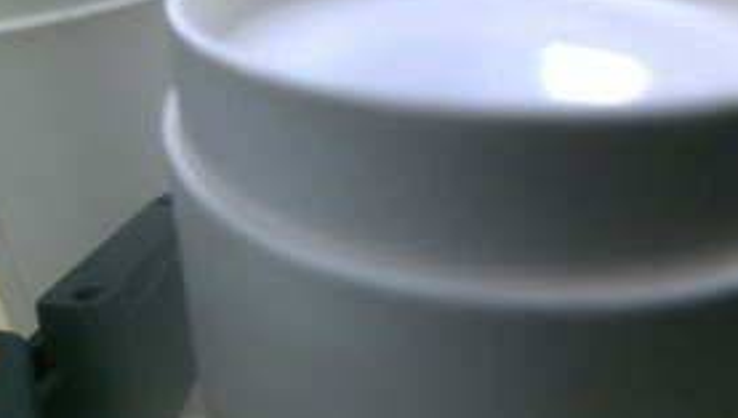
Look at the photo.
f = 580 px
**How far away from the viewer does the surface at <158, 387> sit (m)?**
0.078 m

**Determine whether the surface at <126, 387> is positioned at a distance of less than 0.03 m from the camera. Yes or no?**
no

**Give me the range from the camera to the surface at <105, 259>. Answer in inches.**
3.0 in

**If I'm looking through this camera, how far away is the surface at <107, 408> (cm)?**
7.2 cm

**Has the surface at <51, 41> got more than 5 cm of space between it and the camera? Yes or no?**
yes

